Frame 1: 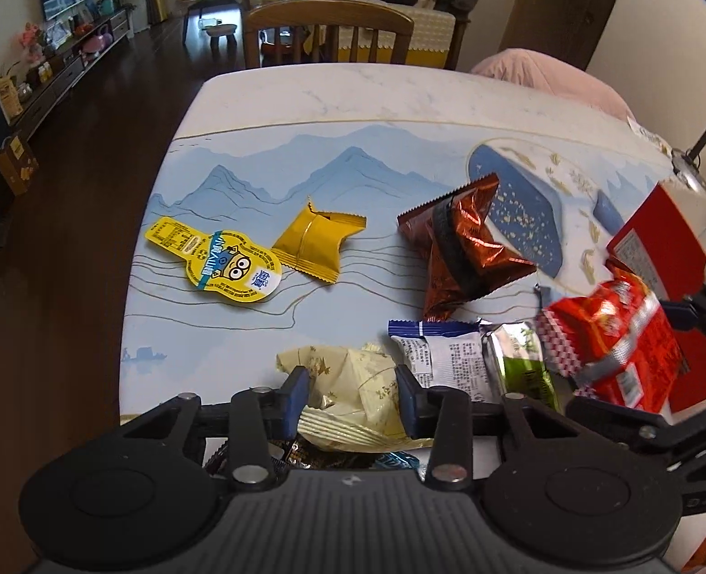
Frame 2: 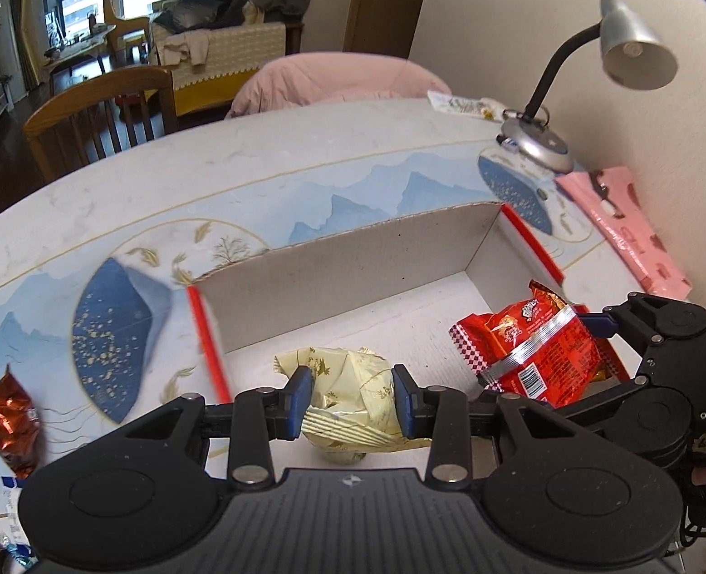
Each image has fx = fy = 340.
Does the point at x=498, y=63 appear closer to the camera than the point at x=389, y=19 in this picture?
Yes.
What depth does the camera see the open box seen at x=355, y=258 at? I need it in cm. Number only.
26.3
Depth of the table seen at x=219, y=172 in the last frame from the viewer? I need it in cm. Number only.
41.6
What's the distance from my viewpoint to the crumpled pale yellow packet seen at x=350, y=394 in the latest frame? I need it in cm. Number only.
14.2
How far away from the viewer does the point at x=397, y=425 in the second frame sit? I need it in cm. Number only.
13.5
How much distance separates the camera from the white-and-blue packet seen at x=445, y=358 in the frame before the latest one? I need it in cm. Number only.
20.0
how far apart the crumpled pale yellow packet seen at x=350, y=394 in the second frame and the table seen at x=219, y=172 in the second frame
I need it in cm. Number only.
38.4
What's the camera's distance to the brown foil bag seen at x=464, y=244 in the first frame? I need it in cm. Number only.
19.7
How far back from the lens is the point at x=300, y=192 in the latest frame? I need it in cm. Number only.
41.2
